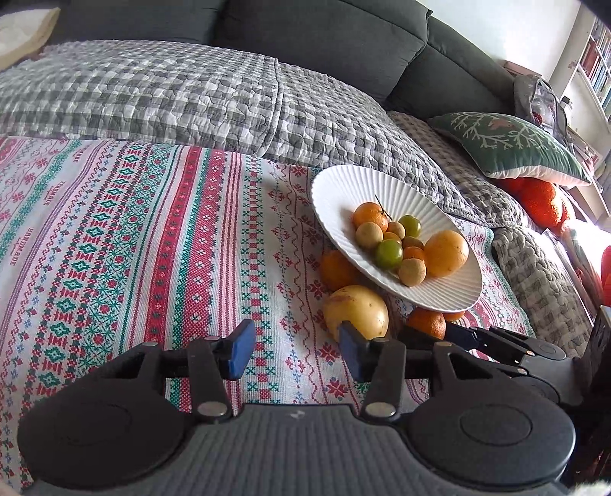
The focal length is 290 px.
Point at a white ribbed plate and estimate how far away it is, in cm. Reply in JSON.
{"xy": [340, 188], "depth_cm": 29.9}
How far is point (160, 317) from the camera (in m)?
0.166
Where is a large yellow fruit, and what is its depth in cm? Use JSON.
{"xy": [359, 305], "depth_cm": 19.1}
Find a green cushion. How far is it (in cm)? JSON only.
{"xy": [506, 147], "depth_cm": 45.4}
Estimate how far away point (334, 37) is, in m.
0.605
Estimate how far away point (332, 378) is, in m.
0.184
